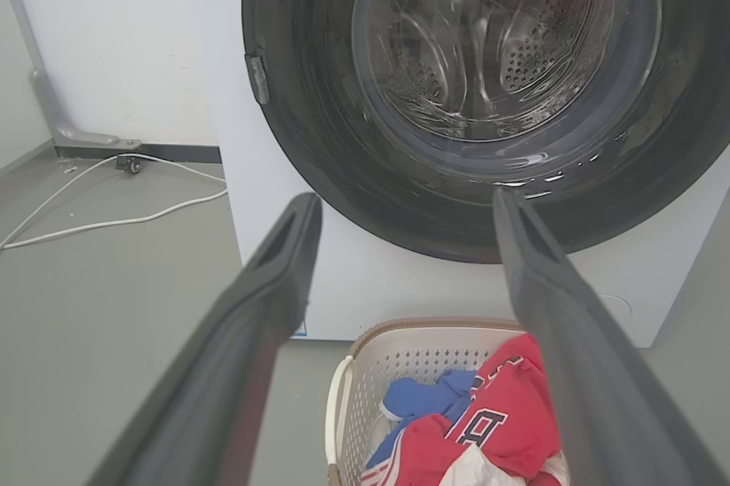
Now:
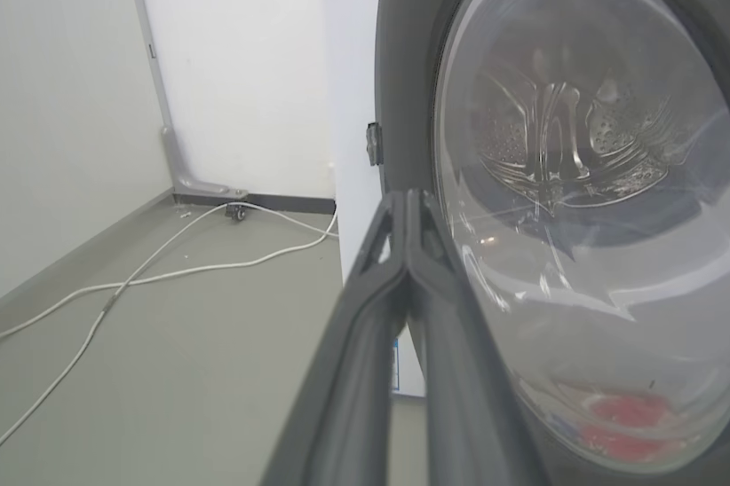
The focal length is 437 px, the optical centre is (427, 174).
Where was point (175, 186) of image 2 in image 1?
[55, 138]
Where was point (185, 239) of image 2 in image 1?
[70, 196]
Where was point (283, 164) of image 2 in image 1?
[180, 110]
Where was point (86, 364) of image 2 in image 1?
out of view
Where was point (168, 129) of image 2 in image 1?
[39, 73]
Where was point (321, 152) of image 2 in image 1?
[221, 97]
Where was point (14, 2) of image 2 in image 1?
out of view
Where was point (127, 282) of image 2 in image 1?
[1, 245]
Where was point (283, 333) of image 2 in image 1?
[184, 289]
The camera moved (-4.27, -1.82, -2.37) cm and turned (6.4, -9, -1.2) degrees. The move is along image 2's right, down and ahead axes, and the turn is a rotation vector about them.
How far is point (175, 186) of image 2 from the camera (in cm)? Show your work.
Match in image 1: (55, 138)
Lens distortion: too large to triangulate
Depth by eye ≈ 128.2 cm
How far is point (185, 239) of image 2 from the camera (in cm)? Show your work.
Match in image 1: (70, 196)
Lens distortion: too large to triangulate
Depth by eye ≈ 116.4 cm
